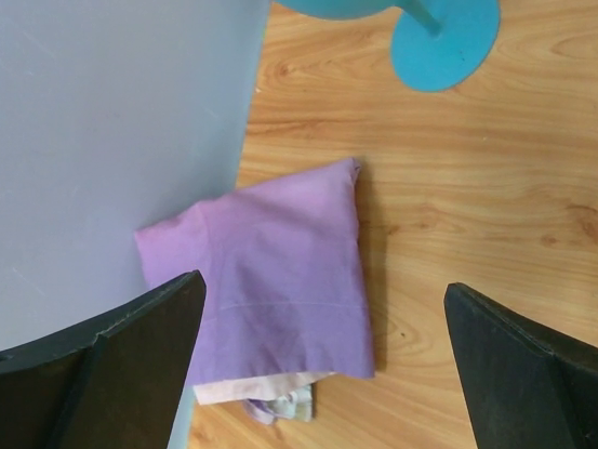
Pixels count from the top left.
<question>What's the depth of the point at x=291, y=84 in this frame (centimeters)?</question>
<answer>36.5 cm</answer>
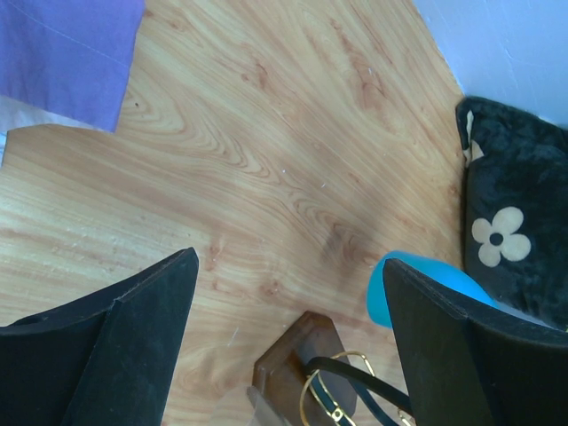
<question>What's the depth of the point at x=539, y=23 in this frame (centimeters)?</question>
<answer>43.3 cm</answer>
